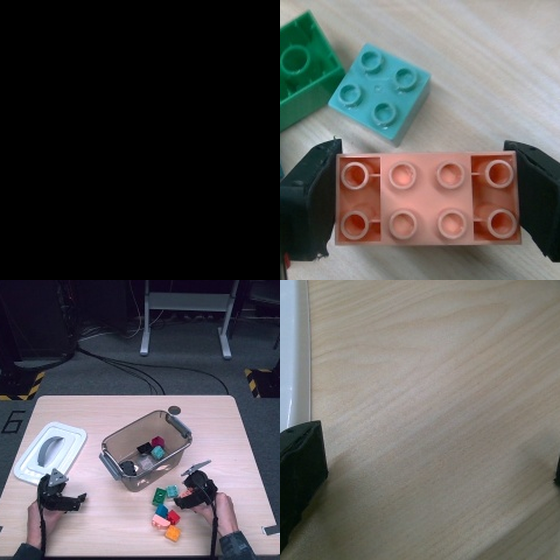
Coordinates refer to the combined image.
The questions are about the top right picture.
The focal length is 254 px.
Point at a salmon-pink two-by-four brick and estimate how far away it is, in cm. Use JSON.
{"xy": [428, 202], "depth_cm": 8.0}
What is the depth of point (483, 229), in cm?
8.1
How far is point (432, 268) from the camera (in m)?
0.107
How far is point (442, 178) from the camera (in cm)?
7.9
